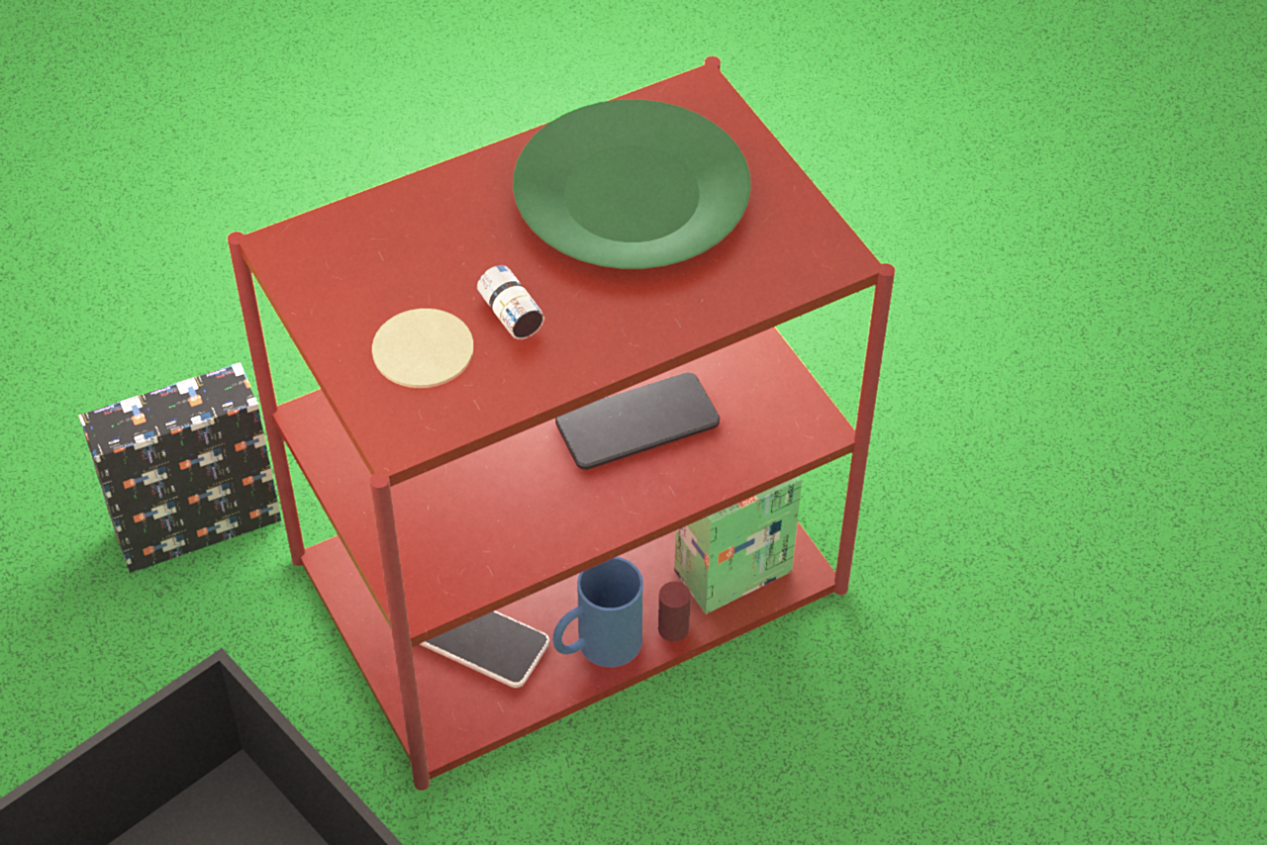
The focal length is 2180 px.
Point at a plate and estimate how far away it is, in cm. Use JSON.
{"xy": [632, 183], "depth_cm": 200.7}
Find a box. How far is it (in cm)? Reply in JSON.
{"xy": [183, 466], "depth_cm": 225.7}
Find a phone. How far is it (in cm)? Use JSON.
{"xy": [637, 421], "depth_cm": 214.1}
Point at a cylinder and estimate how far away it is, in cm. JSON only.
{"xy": [674, 611], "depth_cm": 223.7}
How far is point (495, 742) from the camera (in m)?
2.207
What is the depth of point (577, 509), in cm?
208.4
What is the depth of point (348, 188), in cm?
271.3
